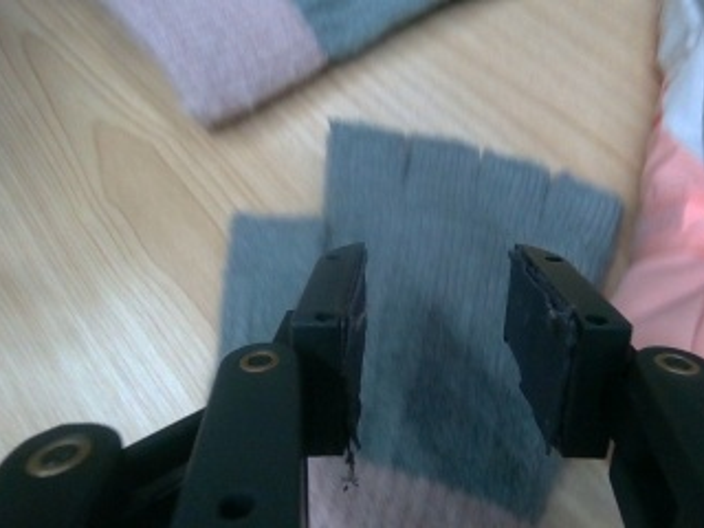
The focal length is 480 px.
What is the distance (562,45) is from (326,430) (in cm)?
17.5

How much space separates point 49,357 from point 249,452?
0.124m

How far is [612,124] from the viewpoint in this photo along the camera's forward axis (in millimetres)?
162

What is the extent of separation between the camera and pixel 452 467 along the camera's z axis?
0.099 metres

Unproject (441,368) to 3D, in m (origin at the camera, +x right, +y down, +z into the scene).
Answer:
(0.021, 0.024, 0.109)

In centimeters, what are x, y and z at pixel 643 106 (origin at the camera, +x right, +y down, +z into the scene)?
(10.6, -5.7, 16.4)

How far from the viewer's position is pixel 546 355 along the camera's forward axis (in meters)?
0.076

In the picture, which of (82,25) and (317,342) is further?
(82,25)

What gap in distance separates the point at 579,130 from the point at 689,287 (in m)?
0.079

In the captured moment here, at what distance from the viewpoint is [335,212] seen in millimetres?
136

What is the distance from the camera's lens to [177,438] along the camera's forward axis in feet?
0.218

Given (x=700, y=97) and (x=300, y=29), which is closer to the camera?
(x=700, y=97)

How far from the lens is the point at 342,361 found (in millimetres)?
71

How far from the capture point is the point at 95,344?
150mm

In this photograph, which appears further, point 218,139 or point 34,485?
point 218,139

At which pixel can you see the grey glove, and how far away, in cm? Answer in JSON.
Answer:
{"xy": [454, 320], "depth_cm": 11.5}

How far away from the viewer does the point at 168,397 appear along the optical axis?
0.141 m

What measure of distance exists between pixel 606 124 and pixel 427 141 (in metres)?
0.070
